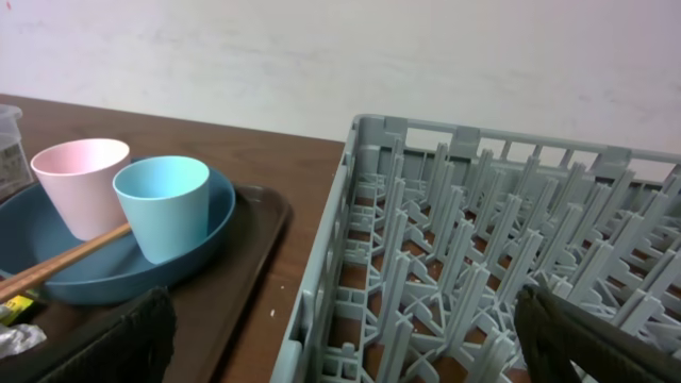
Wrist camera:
The chopstick lies to the gripper's left.
The lateral correction needed for the brown tray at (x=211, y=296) is to the left.
The pink cup sits 29.7 centimetres from the gripper's fingertips.
In the pointing direction, the distance still to close between the jaws and the brown tray is 16.3 centimetres.
Looking down the gripper's axis, the fingertips are behind the chopstick by 10.9 centimetres.
